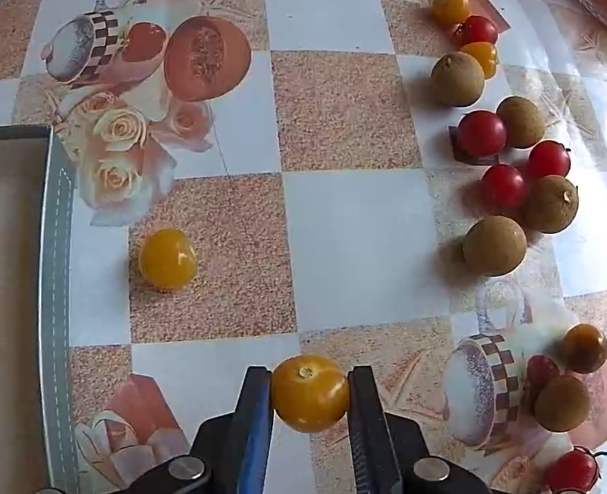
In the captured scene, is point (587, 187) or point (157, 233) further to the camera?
point (587, 187)

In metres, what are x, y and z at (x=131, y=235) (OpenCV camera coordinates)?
(-0.069, -0.005, 0.175)

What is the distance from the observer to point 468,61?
195 mm

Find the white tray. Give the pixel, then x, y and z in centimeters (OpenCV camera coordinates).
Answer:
(55,229), at (-8.9, -0.7, 15.0)

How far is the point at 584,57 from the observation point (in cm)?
24.5

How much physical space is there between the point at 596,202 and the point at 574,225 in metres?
0.024

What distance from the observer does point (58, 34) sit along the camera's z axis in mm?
199

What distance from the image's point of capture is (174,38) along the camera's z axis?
20.5cm

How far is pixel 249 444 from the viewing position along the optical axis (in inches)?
3.38

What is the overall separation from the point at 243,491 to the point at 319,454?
9.6cm

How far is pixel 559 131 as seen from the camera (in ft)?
0.725

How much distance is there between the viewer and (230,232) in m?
0.182

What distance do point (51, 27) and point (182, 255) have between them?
15.6 cm

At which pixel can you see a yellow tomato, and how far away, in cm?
[310, 393], 10.7 cm

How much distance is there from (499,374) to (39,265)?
18.2cm

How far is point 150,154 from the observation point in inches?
7.35

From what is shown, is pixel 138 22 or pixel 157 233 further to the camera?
pixel 138 22

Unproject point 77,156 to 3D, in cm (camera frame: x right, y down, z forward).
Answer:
(-9.8, -4.0, 18.2)
